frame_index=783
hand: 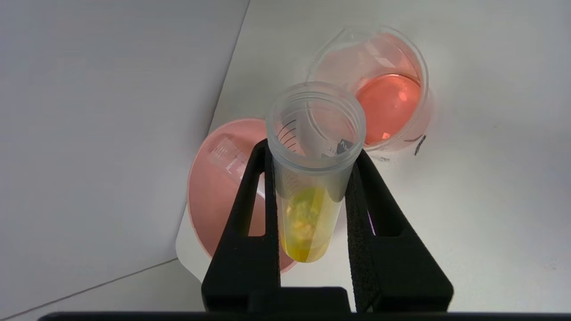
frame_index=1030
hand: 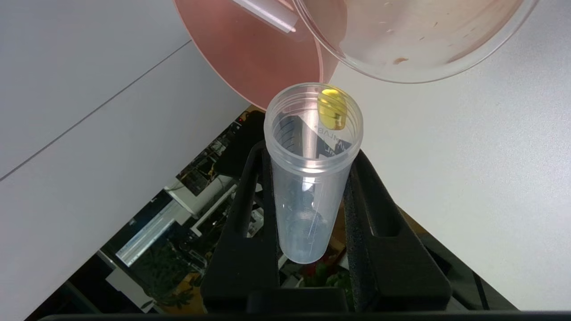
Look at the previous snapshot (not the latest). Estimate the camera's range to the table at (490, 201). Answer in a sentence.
In camera coordinates, the table at (490, 201) has a depth of 23.8 cm.
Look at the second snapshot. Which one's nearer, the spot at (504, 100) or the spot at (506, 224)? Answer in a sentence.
Of the spot at (504, 100) and the spot at (506, 224), the lower depth value goes to the spot at (504, 100).
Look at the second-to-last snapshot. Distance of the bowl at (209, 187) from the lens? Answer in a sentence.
The range from the camera to the bowl at (209, 187) is 32.0 cm.
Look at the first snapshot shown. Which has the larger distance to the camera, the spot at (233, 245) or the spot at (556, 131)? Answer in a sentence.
Between the spot at (233, 245) and the spot at (556, 131), the object deeper in the scene is the spot at (556, 131).
